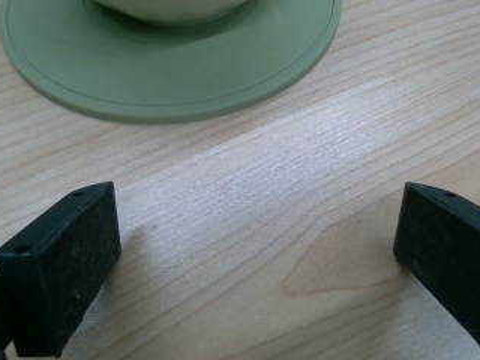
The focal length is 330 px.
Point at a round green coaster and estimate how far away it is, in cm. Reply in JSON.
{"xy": [126, 71], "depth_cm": 13.0}
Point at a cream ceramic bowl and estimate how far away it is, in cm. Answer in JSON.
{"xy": [173, 17], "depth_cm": 12.5}
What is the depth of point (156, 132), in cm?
12.1
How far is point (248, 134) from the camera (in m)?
0.12
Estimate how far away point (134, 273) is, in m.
0.10
